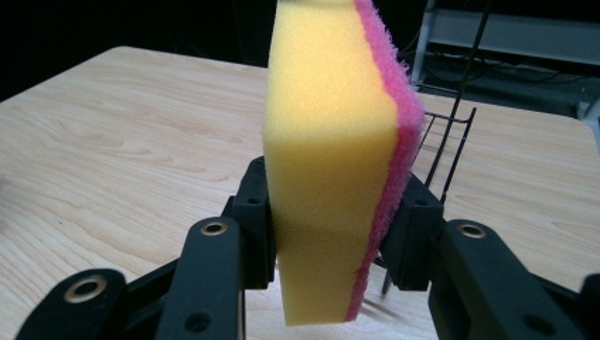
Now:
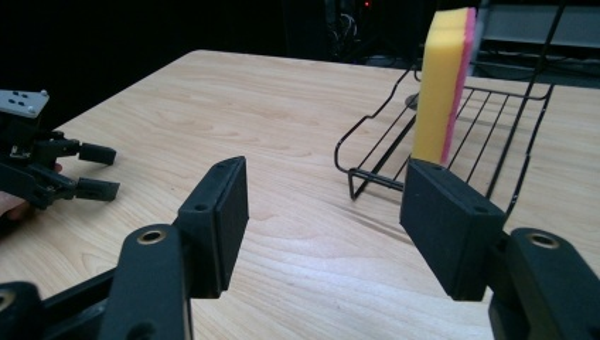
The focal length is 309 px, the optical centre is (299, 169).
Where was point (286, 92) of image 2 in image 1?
[211, 102]
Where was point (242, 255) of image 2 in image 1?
hidden
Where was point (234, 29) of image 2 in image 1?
[177, 20]
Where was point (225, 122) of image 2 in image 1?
[138, 137]
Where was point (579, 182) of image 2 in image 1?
[496, 212]
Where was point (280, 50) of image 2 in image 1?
[230, 44]
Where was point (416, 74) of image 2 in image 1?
hidden
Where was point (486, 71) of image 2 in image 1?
[432, 73]
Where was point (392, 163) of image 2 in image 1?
hidden
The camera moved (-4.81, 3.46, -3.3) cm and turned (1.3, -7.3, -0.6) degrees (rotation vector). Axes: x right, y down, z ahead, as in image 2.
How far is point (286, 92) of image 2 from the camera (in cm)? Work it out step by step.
Match in image 1: (211, 102)
Lens distortion: small
With the camera's turn undone = (211, 102) rotated by (-1.3, 7.3, 0.6) degrees = (253, 110)
Shift in x = 253 - 286 = -33 px
Pixels from centre = 253 - 299 = -46 px
Depth = (focal length * move right - pixels from centre * move ahead) / shift = (309 * (-4.81) - (-46) * (-3.3)) / (-33) = (-1486.29 - 151.8) / (-33) = -1638.09 / (-33) = 49.6 cm
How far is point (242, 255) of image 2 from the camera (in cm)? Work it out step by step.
Match in image 1: hidden, so can't triangulate
Estimated depth ~ 27.8 cm
